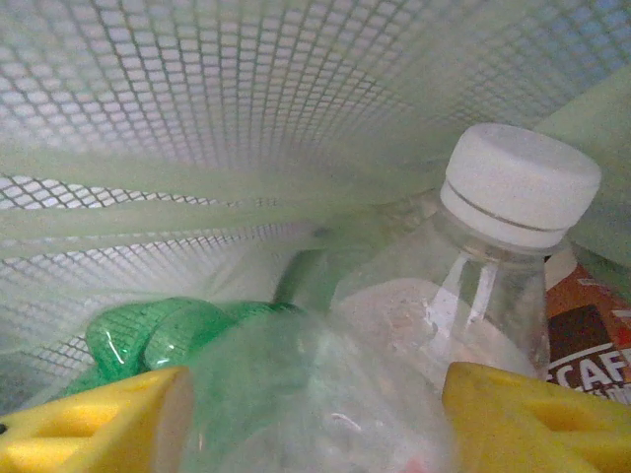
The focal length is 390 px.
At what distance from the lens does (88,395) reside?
0.074 metres

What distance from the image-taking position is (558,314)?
14.0 cm

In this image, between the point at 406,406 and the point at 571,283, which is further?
the point at 571,283

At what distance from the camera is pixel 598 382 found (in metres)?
0.120

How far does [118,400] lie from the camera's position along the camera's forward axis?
0.072 meters

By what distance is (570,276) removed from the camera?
0.149m

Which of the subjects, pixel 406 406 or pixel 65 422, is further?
pixel 406 406

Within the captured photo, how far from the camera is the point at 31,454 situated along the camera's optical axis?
5.8 centimetres

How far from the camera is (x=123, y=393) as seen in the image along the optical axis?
0.246ft

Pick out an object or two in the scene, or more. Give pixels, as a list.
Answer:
- white-capped bottle (493, 256)

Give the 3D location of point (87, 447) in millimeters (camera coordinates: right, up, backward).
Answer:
(-35, -32, -58)

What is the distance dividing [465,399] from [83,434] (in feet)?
0.257

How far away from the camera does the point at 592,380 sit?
0.396ft

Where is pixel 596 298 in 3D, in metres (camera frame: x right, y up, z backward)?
(0.102, -0.022, -0.139)

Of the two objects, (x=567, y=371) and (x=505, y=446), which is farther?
(x=567, y=371)

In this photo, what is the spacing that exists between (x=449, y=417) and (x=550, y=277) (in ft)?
0.286

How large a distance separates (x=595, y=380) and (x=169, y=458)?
126 mm

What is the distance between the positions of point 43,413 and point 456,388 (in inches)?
3.31
